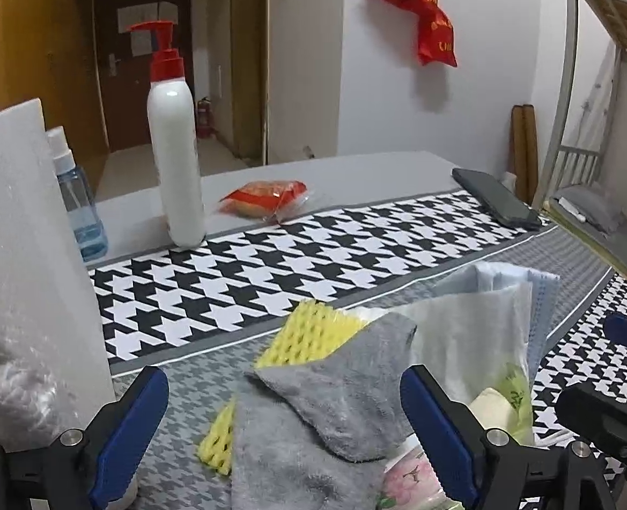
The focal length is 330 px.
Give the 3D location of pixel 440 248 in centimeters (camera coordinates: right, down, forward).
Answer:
(12.3, -0.7, 30.4)

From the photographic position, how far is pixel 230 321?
214 millimetres

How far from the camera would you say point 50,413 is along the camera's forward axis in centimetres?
6.1

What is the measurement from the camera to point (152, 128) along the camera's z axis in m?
0.220

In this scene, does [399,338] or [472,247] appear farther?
[472,247]

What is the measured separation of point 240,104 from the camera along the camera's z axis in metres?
2.493

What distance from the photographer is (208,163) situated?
2.644 metres

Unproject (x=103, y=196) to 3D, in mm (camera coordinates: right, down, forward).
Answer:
(-1568, -470, 2104)

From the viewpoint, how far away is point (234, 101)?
246.7 centimetres

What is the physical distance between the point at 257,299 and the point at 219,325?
3.5 cm

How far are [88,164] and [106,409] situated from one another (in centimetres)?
262.4

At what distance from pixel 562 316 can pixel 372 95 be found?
127.9 cm

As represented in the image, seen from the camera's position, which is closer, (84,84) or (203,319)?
(203,319)

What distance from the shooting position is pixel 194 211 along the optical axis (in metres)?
0.266

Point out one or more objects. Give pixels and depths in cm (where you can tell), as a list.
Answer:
- white pump bottle [176,162]: 23.6 cm
- blue spray bottle [79,205]: 24.0 cm
- yellow foam net [307,334]
- grey sock [312,447]: 12.2 cm
- red snack packet [270,197]: 31.9 cm

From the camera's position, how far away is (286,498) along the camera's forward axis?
10.5 centimetres

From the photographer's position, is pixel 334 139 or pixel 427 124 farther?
pixel 427 124

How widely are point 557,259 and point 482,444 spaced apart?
1.138ft
